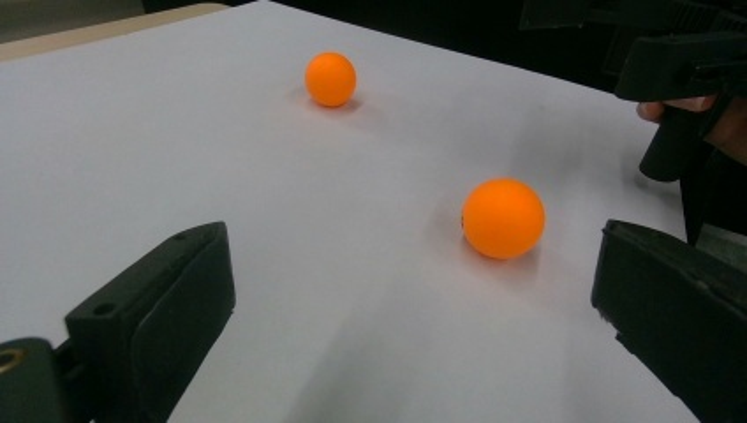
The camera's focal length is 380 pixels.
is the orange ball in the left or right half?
right
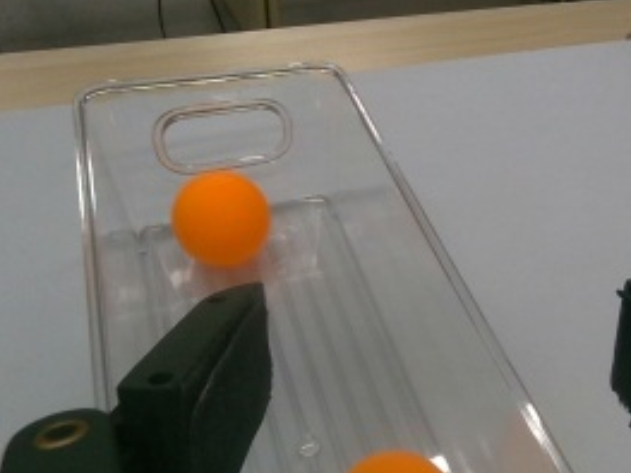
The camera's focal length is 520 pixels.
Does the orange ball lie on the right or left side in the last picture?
left
